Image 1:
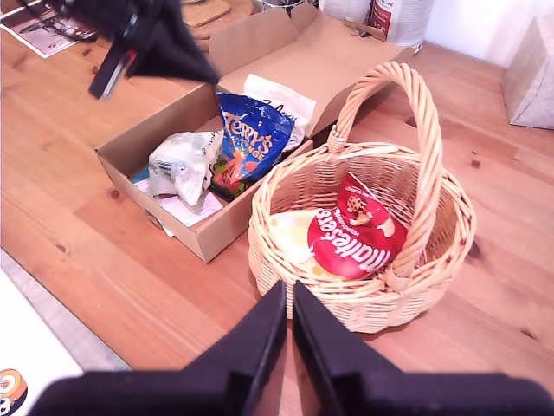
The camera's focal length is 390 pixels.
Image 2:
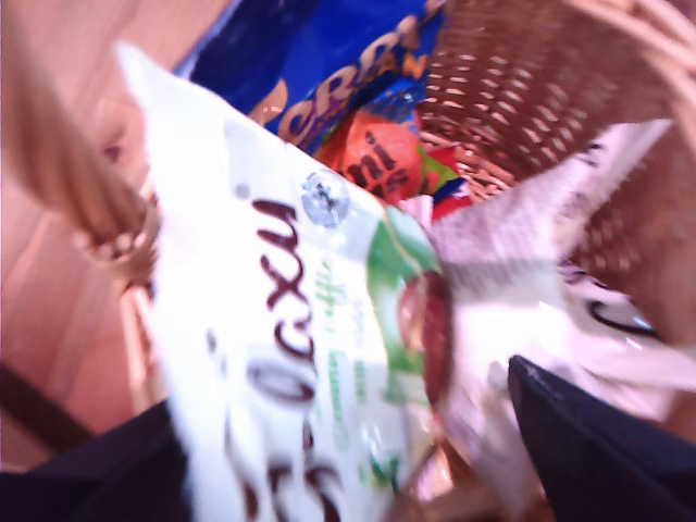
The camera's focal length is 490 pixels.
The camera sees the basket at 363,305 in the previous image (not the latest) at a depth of 330 mm.
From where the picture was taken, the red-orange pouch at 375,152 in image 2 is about 167 mm away.
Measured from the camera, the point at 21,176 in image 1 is 570 mm away.
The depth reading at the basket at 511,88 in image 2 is 201 mm.
